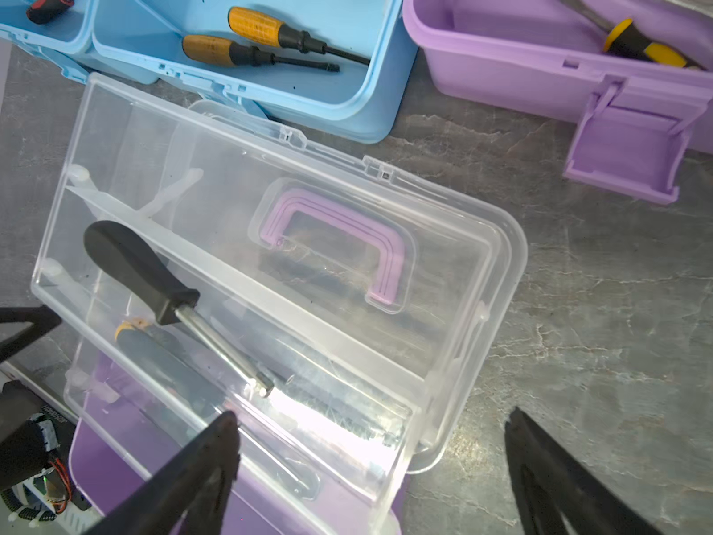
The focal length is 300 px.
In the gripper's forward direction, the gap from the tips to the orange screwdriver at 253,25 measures 10in.
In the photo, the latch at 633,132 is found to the right of the gripper.
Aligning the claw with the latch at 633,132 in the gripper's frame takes 5in right and 3in up.
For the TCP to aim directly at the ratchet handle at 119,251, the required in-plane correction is 5in left and 1in up.
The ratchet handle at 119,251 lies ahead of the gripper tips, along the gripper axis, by 3in.
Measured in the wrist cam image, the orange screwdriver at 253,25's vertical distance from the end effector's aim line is 6in up.
